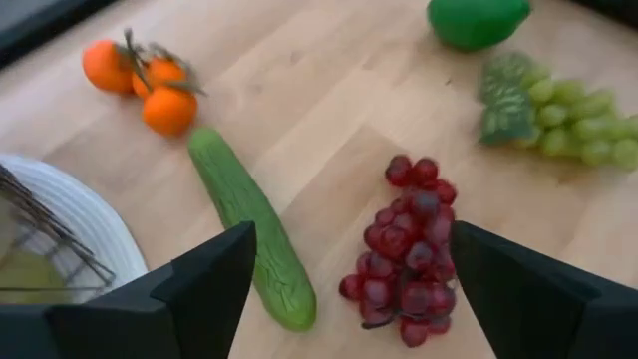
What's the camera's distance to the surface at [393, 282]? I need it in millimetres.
200 mm
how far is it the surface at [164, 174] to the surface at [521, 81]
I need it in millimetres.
304 mm
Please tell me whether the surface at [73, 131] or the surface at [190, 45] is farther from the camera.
The surface at [190, 45]
